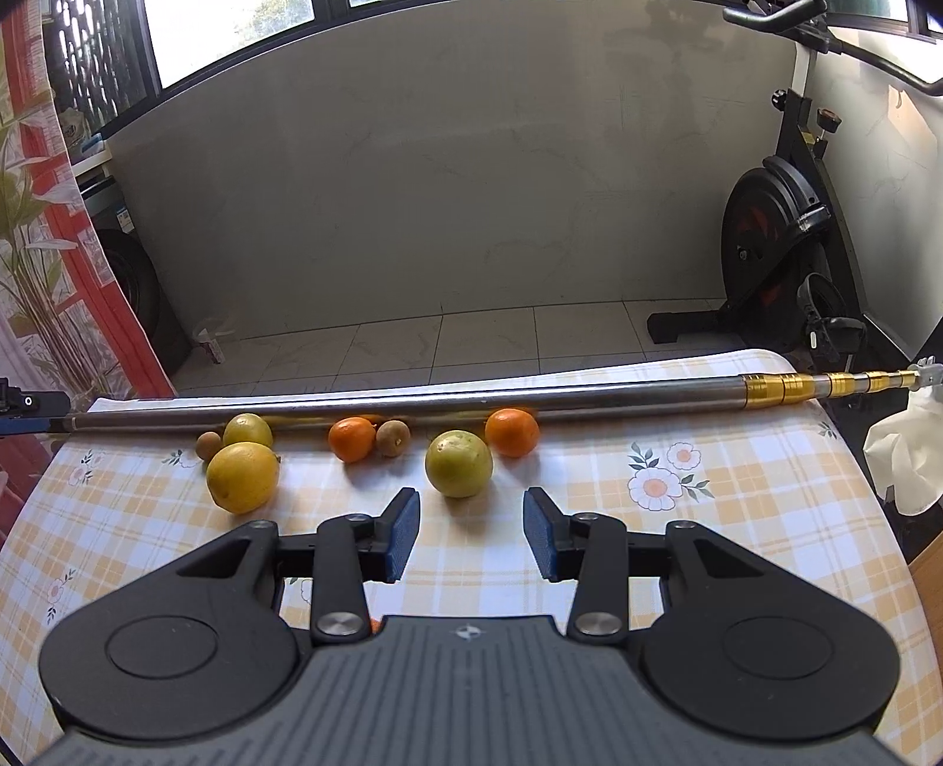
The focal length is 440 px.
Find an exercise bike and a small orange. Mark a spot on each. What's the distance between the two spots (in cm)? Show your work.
Exercise bike: at (810, 261), depth ≈ 67.5 cm
Small orange: at (512, 432), depth ≈ 31.3 cm
Difference across the image ≈ 73.5 cm
Depth difference = 67.5 - 31.3 = 36.2 cm
Total distance = √(difference across the image² + depth difference²) = √(73.5² + 36.2²) = 81.9 cm
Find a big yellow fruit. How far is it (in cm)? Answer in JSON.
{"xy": [243, 469], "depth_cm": 30.0}
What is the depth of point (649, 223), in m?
1.176
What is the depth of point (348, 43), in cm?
89.2
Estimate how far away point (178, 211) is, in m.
1.225
